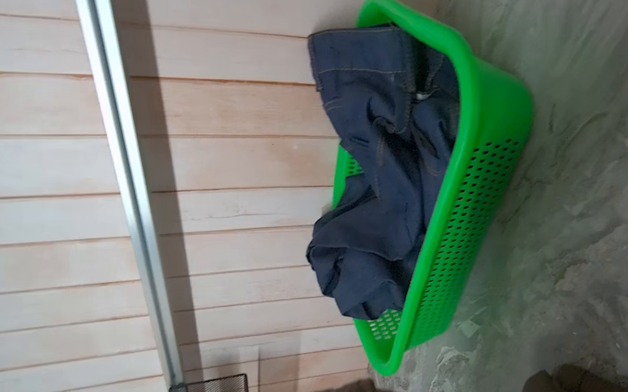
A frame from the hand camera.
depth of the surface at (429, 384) 53.0 cm
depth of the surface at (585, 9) 29.1 cm
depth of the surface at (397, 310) 51.8 cm
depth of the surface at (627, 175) 25.6 cm
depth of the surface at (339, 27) 51.1 cm
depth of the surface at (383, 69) 43.0 cm
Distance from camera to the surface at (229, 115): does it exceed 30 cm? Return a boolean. true
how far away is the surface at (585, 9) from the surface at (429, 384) 45.7 cm
